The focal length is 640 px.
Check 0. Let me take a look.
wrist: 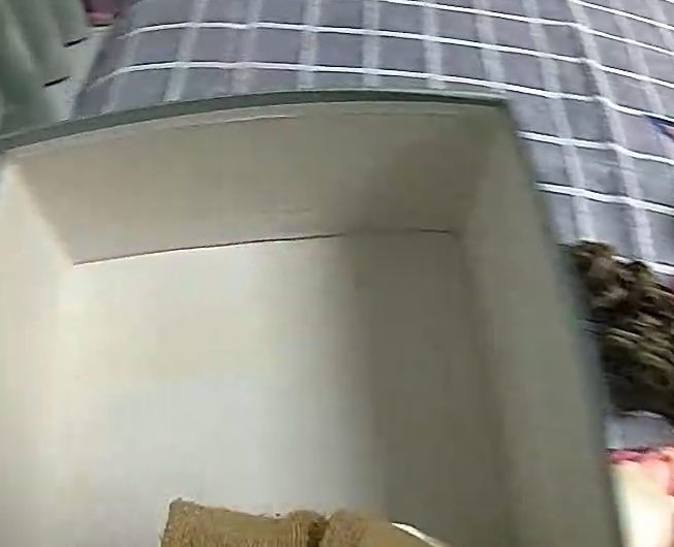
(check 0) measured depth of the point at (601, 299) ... 262 mm
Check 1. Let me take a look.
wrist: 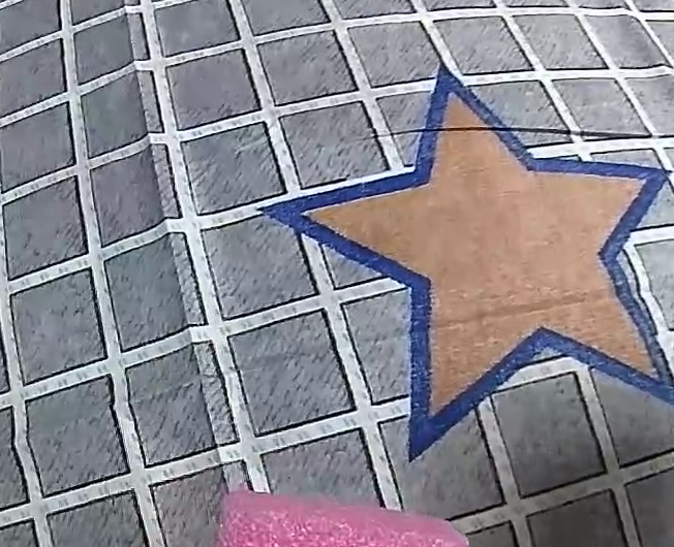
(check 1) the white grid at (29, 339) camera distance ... 276 mm
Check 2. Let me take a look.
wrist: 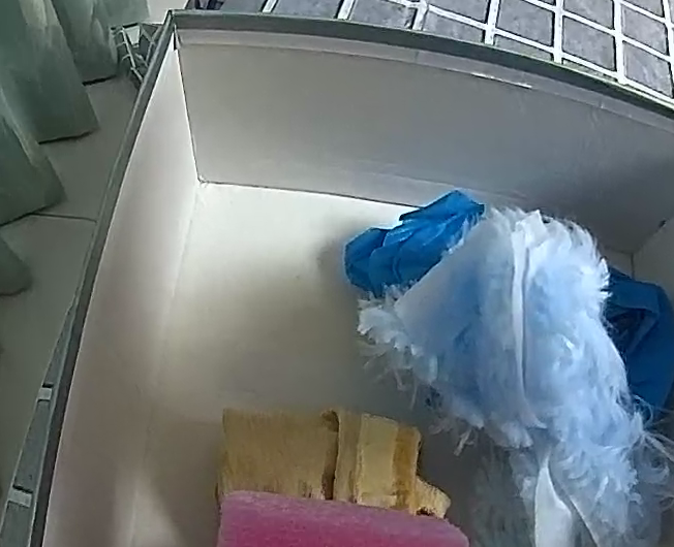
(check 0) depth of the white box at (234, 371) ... 277 mm
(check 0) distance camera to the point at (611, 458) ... 167 mm
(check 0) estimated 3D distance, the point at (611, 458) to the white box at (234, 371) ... 168 mm
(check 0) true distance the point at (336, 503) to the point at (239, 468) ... 43 mm
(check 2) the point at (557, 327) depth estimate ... 169 mm
